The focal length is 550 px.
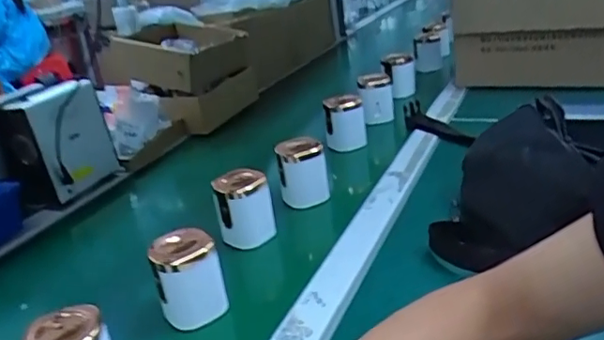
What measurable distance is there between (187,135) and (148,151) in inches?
3.43

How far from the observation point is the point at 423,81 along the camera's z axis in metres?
1.169

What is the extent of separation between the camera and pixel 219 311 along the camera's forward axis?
1.649 feet

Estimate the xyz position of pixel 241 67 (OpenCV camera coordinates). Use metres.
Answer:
(-0.129, -0.220, 1.168)

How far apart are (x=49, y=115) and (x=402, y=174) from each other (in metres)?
0.468

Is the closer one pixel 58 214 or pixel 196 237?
pixel 196 237

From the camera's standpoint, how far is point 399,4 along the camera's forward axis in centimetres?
259.1

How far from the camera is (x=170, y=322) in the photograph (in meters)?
0.488

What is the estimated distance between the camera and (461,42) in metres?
0.996

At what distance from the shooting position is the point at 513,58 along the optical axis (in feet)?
3.393

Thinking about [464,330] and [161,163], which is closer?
[464,330]

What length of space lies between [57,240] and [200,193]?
288mm

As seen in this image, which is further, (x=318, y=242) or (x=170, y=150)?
(x=170, y=150)

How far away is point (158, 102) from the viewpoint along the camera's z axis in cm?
91.7

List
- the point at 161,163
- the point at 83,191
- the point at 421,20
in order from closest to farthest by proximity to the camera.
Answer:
the point at 83,191
the point at 161,163
the point at 421,20

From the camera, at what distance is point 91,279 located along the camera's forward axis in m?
0.659

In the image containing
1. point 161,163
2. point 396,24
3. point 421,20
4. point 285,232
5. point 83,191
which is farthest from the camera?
point 421,20

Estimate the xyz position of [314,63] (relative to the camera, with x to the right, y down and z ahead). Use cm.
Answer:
(3.4, -28.9, 148.0)

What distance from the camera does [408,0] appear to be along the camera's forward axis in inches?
106.77

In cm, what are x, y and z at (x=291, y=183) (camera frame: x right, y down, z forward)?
(-1.3, 1.6, 66.1)

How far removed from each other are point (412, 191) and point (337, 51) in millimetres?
1077

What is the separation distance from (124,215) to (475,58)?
0.672 meters

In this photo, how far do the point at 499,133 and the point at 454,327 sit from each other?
13.63 inches
